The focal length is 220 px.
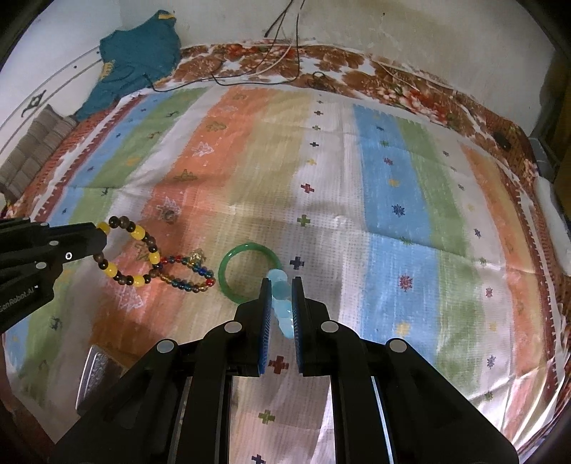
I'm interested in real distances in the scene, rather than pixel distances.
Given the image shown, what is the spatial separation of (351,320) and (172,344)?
0.196 metres

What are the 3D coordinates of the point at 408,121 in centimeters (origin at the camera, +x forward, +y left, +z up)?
(45.8, -32.7, 29.5)

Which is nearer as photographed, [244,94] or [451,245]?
[451,245]

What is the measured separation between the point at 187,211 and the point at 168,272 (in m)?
0.090

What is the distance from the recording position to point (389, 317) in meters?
0.220

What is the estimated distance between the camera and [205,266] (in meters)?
0.244

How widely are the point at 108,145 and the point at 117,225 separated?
0.415 meters

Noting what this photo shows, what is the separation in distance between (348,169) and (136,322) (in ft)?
1.208

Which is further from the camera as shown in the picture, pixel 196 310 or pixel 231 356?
pixel 196 310

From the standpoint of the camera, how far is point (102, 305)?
19.2cm

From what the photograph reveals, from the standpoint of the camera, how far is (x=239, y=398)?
169 millimetres

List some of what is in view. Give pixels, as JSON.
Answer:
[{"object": "yellow-and-brown bead bracelet", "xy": [125, 252]}]

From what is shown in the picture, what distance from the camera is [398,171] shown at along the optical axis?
34.4 centimetres

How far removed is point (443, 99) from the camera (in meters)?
0.510

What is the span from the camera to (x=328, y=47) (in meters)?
0.578

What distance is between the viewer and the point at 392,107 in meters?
0.486

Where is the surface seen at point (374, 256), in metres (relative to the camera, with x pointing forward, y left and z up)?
(0.252, -0.109, -0.028)

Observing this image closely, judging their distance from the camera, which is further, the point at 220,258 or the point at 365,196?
the point at 365,196
